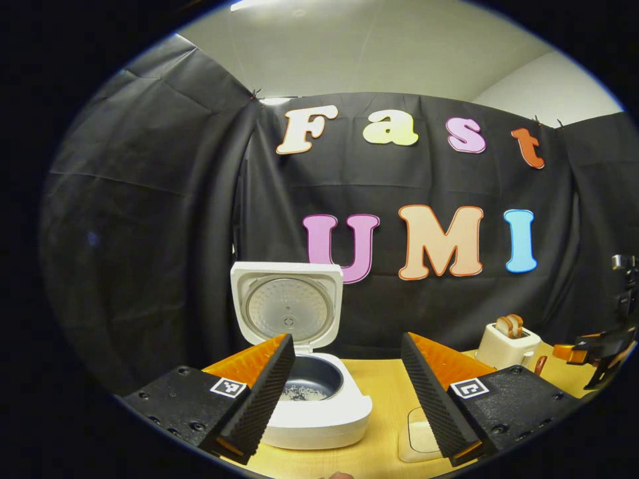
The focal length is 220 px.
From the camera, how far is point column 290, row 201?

34.3 inches

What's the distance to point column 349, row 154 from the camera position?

31.3 inches

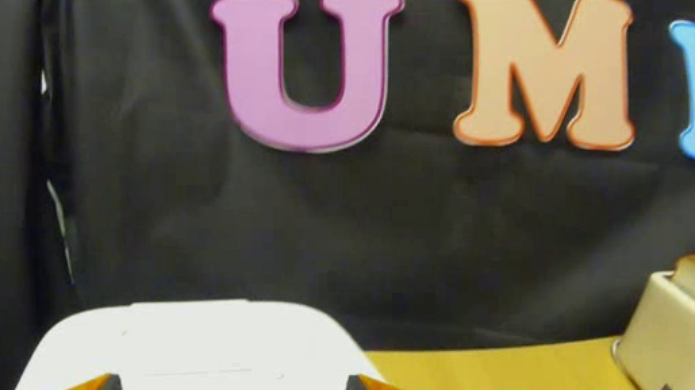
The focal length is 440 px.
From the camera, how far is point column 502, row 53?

22.4 inches

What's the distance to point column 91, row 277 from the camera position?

26.4 inches

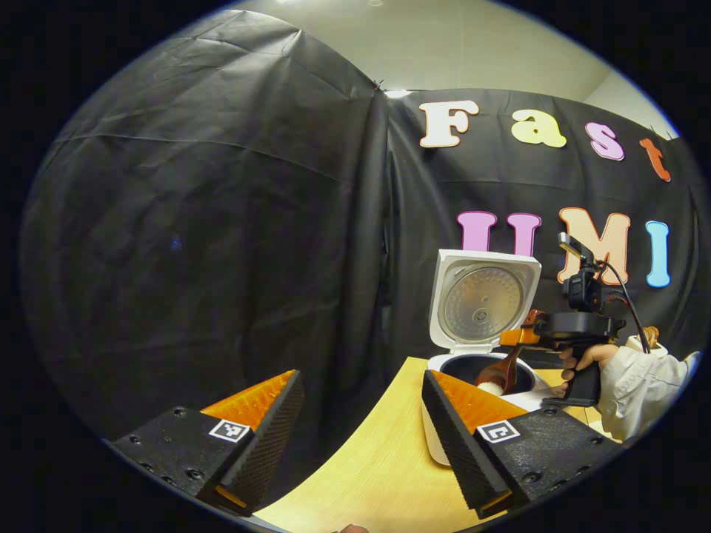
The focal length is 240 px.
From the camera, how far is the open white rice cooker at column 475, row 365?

18.2 inches

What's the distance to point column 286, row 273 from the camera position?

18.9 inches

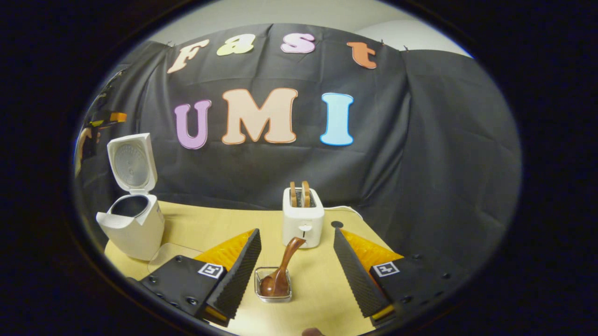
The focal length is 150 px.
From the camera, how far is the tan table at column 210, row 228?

18.9 inches

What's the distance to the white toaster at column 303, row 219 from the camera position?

15.9 inches

